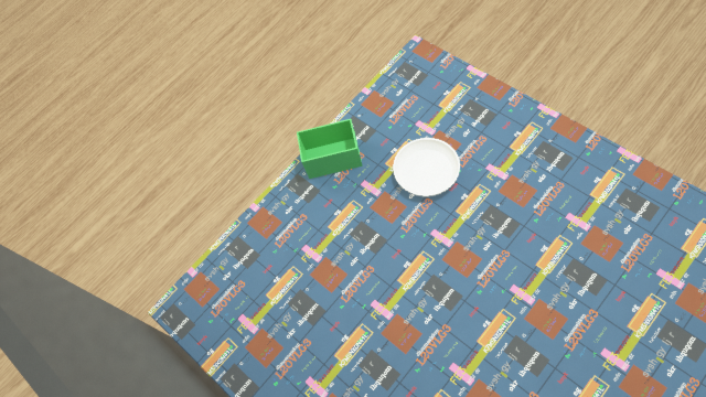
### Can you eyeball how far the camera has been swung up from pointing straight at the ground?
28°.

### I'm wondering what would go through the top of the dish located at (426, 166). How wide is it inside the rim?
0.11 meters.

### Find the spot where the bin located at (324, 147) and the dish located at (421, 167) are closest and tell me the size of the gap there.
0.06 meters.

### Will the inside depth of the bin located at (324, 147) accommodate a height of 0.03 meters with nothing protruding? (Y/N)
Y.

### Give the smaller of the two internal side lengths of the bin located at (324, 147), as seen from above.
0.06 meters.

